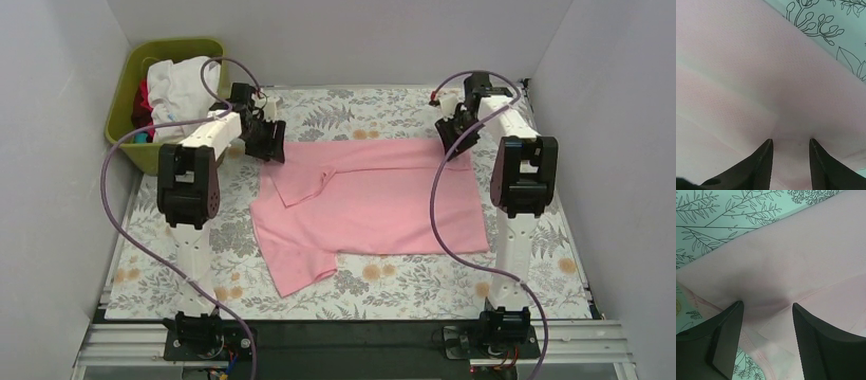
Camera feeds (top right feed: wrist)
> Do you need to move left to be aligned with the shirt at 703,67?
Yes
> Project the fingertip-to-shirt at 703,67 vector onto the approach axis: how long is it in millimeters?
About 29 mm
